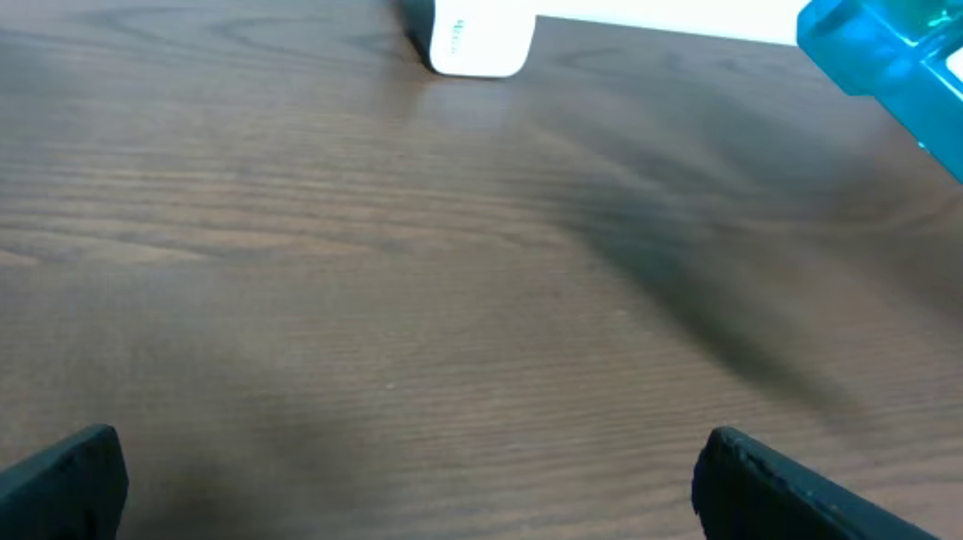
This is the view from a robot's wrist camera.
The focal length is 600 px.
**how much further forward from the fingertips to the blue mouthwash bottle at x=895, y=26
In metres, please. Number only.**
0.116

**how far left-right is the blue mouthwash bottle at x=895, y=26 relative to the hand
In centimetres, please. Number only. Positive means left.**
-14.5

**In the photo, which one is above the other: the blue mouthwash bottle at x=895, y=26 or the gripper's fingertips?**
the blue mouthwash bottle at x=895, y=26

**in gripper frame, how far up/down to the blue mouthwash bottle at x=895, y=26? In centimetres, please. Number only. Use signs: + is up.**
5.5

